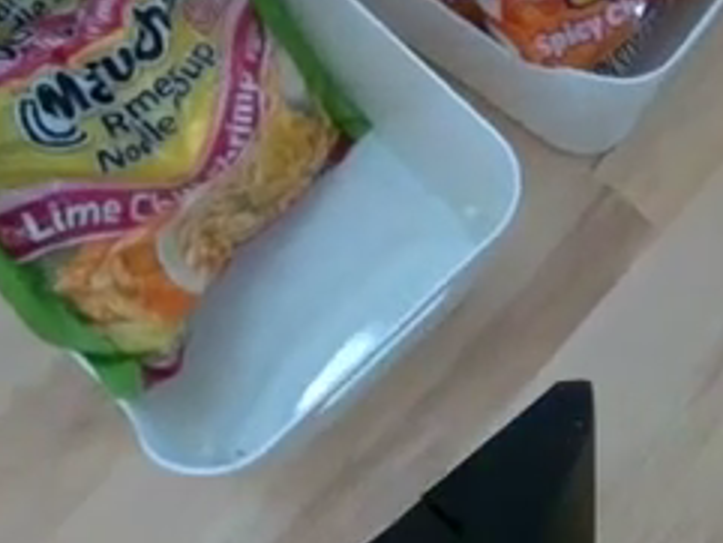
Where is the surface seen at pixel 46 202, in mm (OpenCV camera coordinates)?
(-85, -19, 301)

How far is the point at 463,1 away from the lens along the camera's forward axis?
0.371m

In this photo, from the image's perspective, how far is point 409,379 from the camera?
0.373m

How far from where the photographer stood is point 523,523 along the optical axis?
0.232ft

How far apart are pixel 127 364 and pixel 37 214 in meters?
0.055

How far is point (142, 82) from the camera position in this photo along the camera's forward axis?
32.7 centimetres

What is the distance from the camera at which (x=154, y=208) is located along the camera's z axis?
0.323 meters

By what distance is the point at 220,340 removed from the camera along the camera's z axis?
0.378 meters

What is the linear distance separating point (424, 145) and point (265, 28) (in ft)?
0.225

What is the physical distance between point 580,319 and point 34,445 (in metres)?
0.201

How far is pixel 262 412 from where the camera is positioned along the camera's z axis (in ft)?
1.212

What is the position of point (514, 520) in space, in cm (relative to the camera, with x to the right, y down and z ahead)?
(1.1, 1.8, 7.2)

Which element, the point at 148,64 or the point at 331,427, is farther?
the point at 331,427

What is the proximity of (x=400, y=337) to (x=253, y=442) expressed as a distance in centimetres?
8.2

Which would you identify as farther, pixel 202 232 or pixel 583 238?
pixel 583 238

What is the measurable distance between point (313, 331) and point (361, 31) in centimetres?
11.2

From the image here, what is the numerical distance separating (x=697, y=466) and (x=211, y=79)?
8.74 inches

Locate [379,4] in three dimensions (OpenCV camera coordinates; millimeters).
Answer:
(8, -104, 385)

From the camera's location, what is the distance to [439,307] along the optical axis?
0.343 meters

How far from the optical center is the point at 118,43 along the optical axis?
318mm

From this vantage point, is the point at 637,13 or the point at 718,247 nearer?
the point at 637,13
